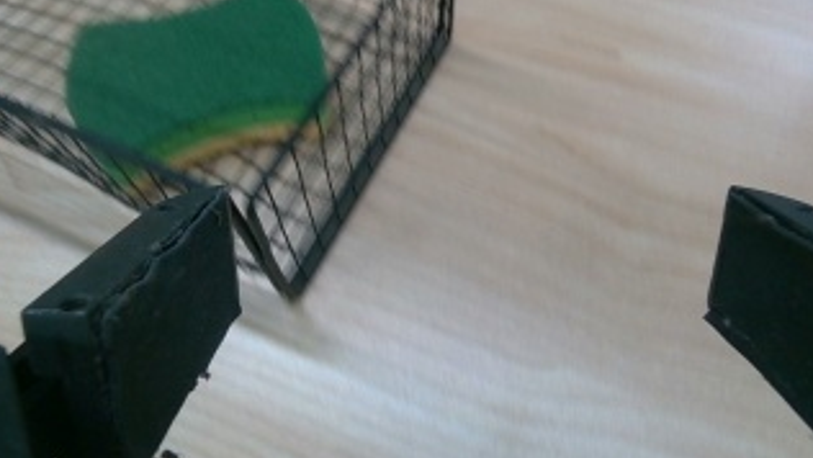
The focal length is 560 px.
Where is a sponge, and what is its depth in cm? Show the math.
Pixel: (196, 70)
Edge pixels: (72, 112), (323, 46)
Size in the image = sqrt((323 - 72)**2 + (112 - 46)**2) = 260 px
Actual size ~ 10.1 cm
Distance = focal length * actual size / size in the image = 560 * 10.1 / 260 = 21.8 cm
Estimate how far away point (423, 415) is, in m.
0.18
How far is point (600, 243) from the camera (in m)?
0.21
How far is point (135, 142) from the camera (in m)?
0.21
